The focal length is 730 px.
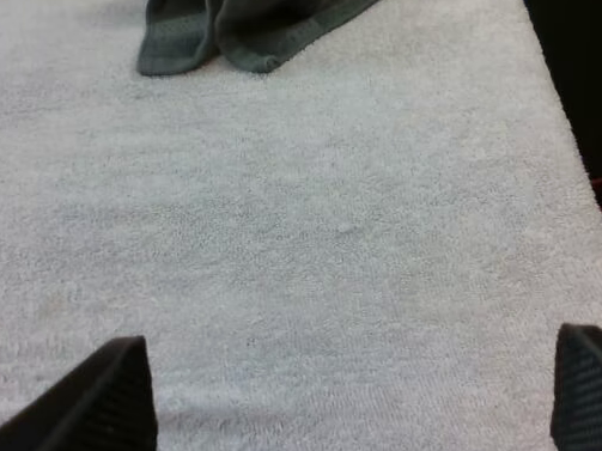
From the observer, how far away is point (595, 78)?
3.336 ft

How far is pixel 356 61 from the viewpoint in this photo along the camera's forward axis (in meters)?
0.54

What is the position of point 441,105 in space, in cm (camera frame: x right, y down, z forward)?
(9.5, -8.1, 49.5)

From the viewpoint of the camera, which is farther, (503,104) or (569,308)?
(503,104)

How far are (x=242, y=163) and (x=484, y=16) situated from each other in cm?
23.5

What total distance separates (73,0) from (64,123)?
0.17 m

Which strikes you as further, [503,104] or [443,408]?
[503,104]

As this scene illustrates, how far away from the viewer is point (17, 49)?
588mm

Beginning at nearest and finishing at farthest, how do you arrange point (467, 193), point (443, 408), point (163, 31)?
point (443, 408) → point (467, 193) → point (163, 31)

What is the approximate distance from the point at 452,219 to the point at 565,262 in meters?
0.07

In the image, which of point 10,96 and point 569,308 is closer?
point 569,308

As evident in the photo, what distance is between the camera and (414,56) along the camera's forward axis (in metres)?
0.54

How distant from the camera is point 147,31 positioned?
58.0cm

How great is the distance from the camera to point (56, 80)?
55.3 centimetres

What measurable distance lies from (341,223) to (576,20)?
671 mm

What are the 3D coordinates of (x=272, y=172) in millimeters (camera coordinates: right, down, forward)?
(-18, -34, 464)

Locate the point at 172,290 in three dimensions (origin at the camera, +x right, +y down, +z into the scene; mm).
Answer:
(-71, 36, 406)

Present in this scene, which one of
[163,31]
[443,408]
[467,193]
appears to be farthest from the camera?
[163,31]

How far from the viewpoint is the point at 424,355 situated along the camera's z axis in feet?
1.19

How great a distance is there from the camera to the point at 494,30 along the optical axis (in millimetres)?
549

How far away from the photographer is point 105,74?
55.3 centimetres

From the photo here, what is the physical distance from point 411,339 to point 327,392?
5.2 centimetres

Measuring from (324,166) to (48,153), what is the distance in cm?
18.8
